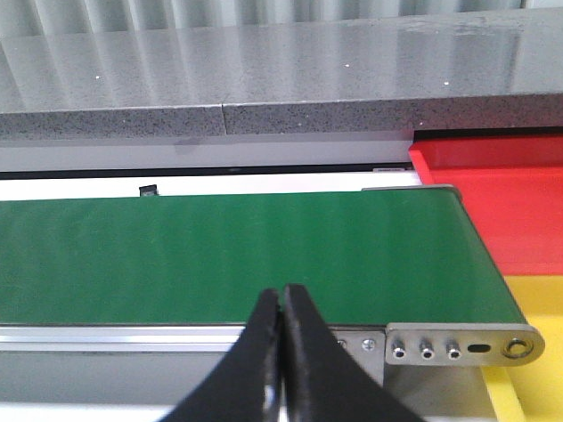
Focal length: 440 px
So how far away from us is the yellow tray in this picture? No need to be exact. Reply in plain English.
The yellow tray appears at a camera distance of 32 centimeters.
